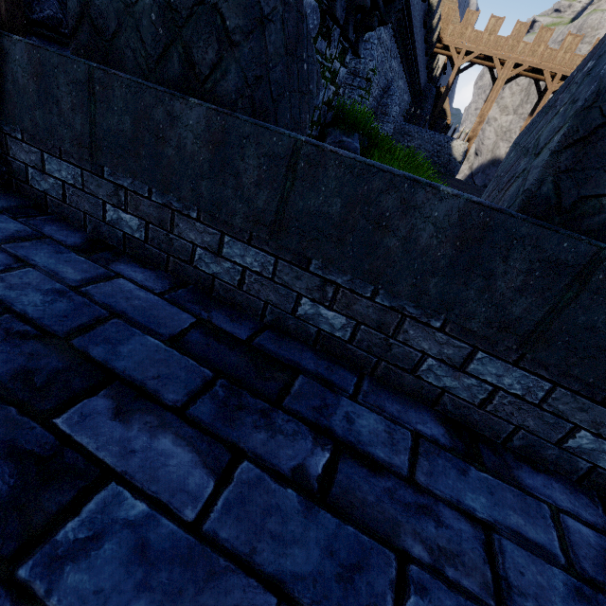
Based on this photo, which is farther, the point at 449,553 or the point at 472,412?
the point at 472,412

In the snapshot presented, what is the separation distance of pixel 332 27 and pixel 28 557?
8448 millimetres

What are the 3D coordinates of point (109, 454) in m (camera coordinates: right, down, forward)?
(-0.64, 0.50, 1.00)

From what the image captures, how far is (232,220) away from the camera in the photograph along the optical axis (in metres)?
1.73

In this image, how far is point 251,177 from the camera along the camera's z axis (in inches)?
62.9

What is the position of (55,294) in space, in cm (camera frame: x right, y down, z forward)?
(-127, -5, 156)

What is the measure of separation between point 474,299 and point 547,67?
36443mm

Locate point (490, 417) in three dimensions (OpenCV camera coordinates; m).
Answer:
(0.98, 0.60, 1.59)

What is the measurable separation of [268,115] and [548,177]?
1.72 meters

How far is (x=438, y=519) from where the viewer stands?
117 cm

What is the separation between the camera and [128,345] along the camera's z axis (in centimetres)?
141

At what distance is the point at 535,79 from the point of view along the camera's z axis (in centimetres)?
2762

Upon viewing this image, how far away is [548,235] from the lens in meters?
1.22

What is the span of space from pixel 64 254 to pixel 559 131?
108 inches

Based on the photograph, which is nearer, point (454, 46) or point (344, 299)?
point (344, 299)

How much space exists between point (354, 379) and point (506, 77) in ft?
119

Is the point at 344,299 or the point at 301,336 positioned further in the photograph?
the point at 301,336

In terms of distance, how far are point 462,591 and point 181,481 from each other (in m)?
0.97

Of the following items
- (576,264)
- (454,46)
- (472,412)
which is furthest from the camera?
(454,46)

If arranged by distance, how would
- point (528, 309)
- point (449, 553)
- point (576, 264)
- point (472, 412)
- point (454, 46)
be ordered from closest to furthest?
point (449, 553), point (576, 264), point (528, 309), point (472, 412), point (454, 46)

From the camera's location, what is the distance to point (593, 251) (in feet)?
3.88

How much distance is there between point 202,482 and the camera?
102 cm

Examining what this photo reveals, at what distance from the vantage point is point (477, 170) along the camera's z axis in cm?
5788
